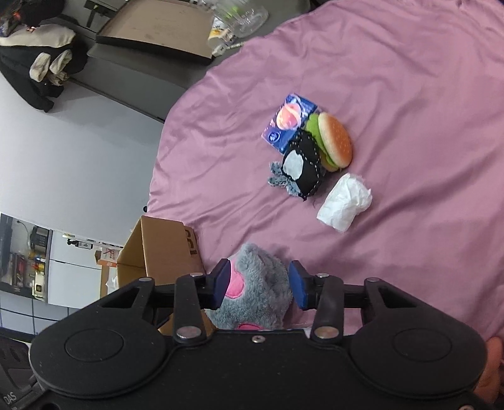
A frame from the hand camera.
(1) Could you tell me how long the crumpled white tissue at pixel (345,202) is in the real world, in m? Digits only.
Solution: 0.045
